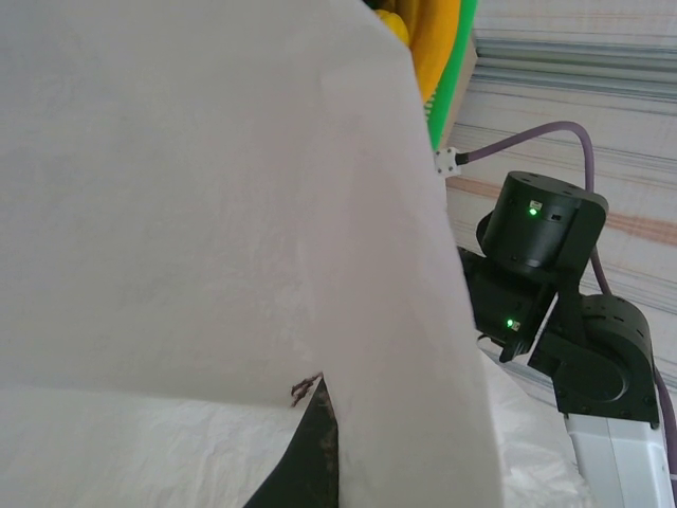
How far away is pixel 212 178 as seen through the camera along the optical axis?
18.2 cm

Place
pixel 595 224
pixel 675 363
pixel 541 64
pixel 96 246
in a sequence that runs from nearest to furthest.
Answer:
1. pixel 96 246
2. pixel 595 224
3. pixel 675 363
4. pixel 541 64

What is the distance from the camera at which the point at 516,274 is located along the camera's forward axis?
11.55 inches

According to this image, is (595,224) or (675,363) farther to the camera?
(675,363)

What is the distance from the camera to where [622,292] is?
2.224 feet

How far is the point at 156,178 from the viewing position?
0.601 feet

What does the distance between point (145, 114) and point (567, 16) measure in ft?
2.390

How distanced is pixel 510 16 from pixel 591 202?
59.0 cm

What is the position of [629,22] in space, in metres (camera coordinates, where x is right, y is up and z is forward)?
(0.452, 0.349, 0.624)

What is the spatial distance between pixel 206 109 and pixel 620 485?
1.166 ft

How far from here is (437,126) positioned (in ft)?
1.516

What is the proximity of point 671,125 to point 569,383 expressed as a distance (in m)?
0.636

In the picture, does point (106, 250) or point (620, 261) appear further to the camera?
point (620, 261)

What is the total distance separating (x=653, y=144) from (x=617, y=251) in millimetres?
188

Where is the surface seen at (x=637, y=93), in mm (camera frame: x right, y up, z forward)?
(521, 271, 701)

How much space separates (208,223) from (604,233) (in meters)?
0.733

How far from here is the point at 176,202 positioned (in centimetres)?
18.3

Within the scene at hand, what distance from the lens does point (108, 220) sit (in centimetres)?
18.0

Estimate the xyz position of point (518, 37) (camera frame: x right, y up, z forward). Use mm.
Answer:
(338, 391, 747)

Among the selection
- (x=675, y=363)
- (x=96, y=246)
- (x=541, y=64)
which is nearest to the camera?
(x=96, y=246)

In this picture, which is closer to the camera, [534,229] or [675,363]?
[534,229]

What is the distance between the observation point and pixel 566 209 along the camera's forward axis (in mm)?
268

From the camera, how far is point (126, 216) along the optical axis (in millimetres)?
181
